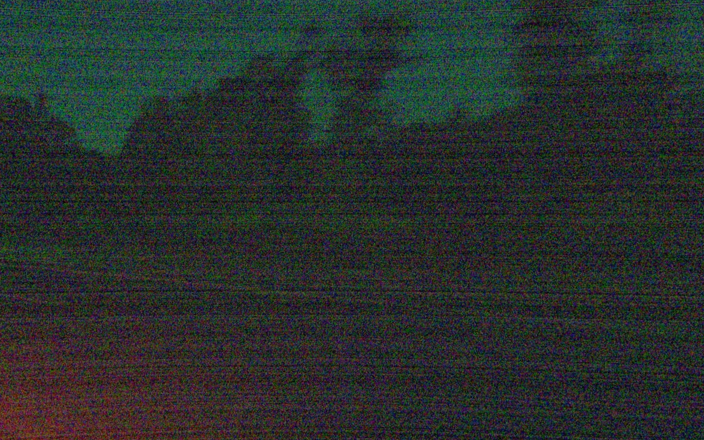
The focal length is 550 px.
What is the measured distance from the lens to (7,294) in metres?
10.8

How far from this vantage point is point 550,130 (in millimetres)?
43001

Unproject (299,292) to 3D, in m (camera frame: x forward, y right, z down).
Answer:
(11.08, -1.08, 1.42)

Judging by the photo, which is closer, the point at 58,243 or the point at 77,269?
the point at 77,269

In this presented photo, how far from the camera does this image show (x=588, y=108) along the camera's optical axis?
48.6 m

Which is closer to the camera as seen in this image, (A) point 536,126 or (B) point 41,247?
(B) point 41,247

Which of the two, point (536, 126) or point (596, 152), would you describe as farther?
point (536, 126)

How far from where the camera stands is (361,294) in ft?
35.3

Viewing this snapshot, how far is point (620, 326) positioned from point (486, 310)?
6.07 feet

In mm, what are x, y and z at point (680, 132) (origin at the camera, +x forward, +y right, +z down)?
(43075, 23636, -6197)

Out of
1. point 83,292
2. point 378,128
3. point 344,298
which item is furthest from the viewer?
point 378,128

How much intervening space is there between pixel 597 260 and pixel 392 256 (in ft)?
11.9

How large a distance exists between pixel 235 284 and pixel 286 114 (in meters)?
62.4

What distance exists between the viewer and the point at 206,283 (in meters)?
12.6

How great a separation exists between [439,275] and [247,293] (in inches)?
149

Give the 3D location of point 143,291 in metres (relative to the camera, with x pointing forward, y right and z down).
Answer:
(11.17, -4.41, 1.48)

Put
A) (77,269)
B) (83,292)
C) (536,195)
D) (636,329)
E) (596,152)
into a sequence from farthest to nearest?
1. (596,152)
2. (536,195)
3. (77,269)
4. (83,292)
5. (636,329)

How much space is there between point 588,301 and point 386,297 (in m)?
3.26

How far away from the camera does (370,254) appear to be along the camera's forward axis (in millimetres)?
11447

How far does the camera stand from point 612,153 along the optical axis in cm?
4145

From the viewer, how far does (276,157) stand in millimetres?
70742

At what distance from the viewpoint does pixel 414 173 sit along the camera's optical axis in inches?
1910

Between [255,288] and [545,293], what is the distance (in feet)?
18.7
